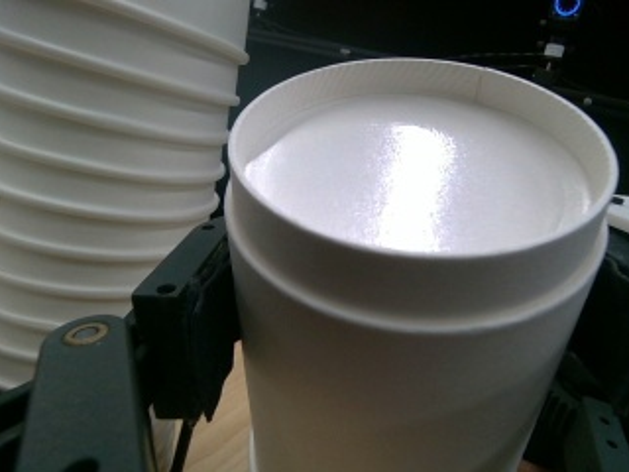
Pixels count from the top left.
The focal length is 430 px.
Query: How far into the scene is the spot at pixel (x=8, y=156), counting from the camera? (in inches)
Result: 5.5 inches
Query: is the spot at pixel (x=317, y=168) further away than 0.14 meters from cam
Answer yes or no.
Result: No
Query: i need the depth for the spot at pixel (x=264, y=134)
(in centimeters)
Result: 8.0 centimeters
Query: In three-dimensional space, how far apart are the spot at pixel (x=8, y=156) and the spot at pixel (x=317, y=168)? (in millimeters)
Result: 114 millimeters
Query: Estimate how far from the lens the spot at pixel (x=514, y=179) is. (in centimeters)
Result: 7.0 centimeters
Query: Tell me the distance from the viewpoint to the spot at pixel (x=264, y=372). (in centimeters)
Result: 7.9 centimeters
